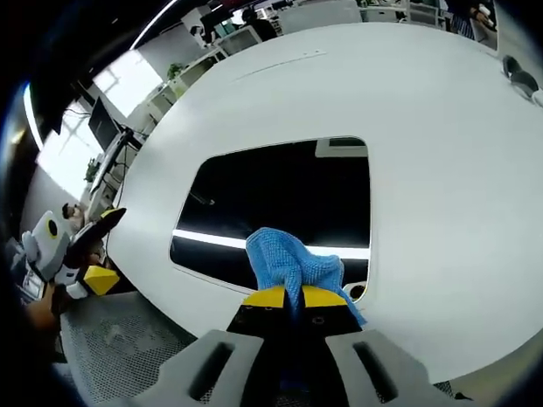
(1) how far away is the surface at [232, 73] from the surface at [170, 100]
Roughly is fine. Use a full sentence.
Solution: Between the surface at [170, 100] and the surface at [232, 73], the distance is 422 cm.
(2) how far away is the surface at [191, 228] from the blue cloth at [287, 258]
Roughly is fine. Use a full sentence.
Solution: Between the blue cloth at [287, 258] and the surface at [191, 228], the distance is 15 cm.
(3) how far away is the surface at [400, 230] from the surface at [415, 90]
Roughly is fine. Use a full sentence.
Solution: Between the surface at [415, 90] and the surface at [400, 230], the distance is 23 cm.
